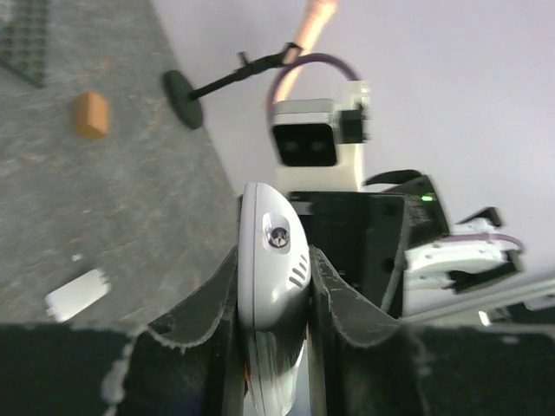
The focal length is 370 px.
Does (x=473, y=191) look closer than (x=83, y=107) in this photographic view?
No

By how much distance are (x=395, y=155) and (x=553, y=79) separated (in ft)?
1.053

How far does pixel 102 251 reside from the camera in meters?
0.394

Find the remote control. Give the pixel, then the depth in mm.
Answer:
(272,251), 98 mm

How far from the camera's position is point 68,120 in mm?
411

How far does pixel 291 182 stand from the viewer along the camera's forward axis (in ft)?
0.861

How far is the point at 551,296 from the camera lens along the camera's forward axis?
85.2 centimetres

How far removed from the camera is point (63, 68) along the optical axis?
1.424 ft

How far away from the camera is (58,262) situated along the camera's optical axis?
1.110ft

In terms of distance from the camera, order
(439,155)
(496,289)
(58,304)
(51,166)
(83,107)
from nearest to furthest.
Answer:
(58,304)
(51,166)
(83,107)
(439,155)
(496,289)

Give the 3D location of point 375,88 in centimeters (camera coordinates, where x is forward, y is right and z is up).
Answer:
(75.8, 20.1, 24.4)

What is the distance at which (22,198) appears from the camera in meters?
0.325

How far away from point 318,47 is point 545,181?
21.15 inches

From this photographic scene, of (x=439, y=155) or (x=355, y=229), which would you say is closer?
(x=355, y=229)

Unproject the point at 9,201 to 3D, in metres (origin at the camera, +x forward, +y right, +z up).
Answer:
(0.314, -0.225, 0.006)

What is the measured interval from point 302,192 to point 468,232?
306 millimetres

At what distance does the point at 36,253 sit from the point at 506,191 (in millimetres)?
816

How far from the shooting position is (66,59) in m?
0.444
